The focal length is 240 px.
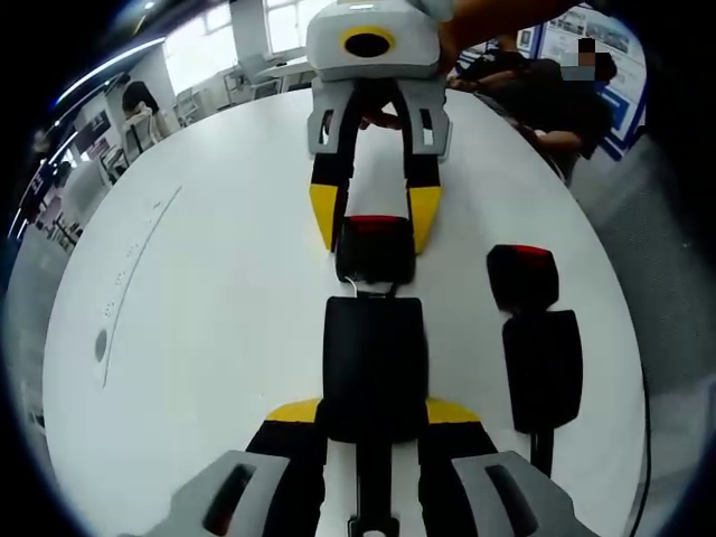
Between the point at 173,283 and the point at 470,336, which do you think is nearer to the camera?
the point at 470,336

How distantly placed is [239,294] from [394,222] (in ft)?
0.406

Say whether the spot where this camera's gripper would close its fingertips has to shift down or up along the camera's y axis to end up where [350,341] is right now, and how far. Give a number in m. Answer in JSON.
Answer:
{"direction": "up", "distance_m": 0.033}

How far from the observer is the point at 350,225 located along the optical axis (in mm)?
153

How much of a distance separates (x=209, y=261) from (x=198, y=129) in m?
0.556

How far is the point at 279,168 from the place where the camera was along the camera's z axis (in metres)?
0.237

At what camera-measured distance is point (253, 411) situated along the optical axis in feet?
0.392

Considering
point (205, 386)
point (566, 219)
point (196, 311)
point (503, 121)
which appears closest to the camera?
point (205, 386)

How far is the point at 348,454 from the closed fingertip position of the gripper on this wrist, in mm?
39

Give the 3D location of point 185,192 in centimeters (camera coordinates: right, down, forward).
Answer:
(-25.8, -13.2, 23.7)

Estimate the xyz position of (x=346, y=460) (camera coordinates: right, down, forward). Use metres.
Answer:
(-0.013, 0.097, 0.106)

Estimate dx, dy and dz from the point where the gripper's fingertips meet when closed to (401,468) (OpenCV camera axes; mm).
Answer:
(14, 43, -12)

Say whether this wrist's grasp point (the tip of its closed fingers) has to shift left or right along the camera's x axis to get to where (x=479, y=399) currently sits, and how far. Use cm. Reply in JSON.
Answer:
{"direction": "right", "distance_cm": 6.3}

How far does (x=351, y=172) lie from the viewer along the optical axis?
0.520 feet

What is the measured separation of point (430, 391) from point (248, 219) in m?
0.206

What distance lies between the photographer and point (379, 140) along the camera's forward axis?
25.9cm

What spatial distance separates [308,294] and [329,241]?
0.134 ft

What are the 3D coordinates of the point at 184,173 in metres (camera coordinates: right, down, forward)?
(-0.309, -0.188, 0.270)

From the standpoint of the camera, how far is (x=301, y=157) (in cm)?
24.6

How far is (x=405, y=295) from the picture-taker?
155 mm

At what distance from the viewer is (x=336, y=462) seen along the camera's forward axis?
0.106 meters

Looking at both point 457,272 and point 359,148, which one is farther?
point 359,148

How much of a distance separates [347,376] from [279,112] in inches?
19.48

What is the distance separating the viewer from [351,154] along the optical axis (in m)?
0.150

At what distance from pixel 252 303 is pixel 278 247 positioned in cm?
5.0

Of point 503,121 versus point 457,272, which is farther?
point 503,121

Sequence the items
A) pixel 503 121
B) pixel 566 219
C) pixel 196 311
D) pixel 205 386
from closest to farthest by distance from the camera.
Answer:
pixel 205 386, pixel 196 311, pixel 566 219, pixel 503 121
